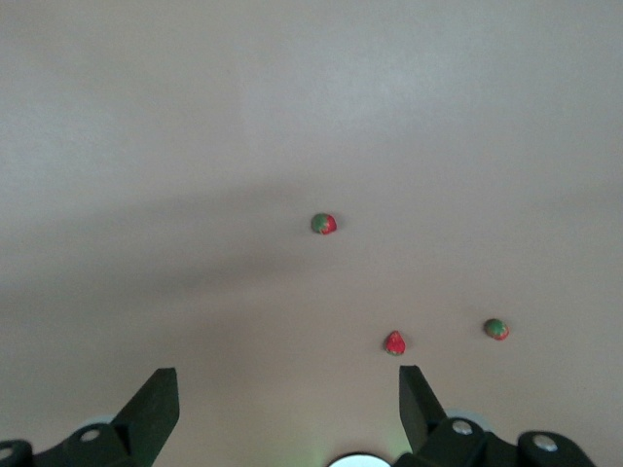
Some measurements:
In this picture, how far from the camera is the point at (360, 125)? 53.8 centimeters.
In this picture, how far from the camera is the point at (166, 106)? 53.2 centimeters.
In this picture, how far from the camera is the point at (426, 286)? 60.6 centimeters.
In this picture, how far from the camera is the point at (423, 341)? 63.3 centimeters.
